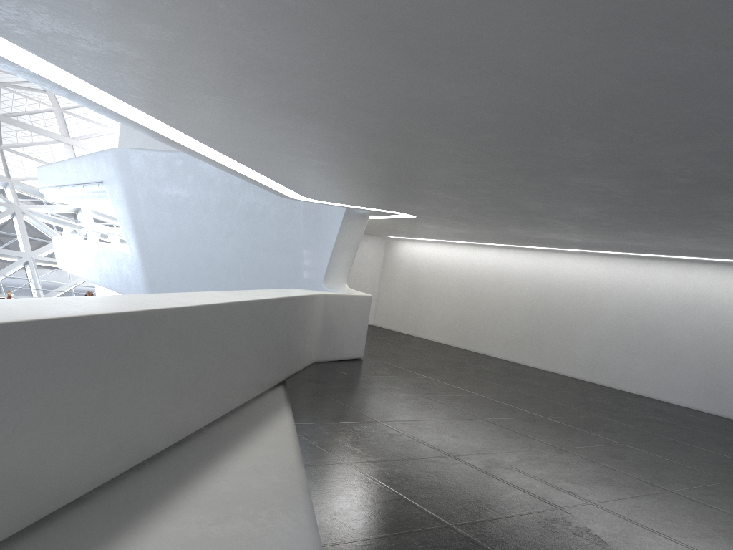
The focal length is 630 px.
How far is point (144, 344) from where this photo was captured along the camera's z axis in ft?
21.4

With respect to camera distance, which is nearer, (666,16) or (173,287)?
(666,16)

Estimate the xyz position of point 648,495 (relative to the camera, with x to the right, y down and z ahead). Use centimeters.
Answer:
(366, 287, 825)

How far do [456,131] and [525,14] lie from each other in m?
2.82

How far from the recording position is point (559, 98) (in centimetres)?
487

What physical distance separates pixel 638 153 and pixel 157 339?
5353mm

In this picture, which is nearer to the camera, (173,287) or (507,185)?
(507,185)

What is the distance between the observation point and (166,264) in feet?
77.7

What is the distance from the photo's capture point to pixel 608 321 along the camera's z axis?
18.7m

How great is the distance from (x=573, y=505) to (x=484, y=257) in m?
15.9

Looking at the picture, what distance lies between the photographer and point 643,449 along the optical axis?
1095 centimetres

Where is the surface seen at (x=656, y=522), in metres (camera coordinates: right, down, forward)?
(3.31, 2.83, 7.26)

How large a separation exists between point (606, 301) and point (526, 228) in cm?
554

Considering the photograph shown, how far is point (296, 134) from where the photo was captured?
7354mm

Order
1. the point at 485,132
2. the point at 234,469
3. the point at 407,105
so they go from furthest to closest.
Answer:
the point at 234,469 → the point at 485,132 → the point at 407,105

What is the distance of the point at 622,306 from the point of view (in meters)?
18.4

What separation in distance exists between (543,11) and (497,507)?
212 inches

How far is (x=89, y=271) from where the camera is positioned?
104ft

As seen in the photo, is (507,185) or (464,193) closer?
(507,185)

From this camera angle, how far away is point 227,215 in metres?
22.4

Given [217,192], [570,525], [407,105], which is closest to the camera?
[407,105]

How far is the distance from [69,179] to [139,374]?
98.3 ft

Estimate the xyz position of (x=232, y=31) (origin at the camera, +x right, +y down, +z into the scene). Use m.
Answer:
(-0.90, -1.63, 4.27)
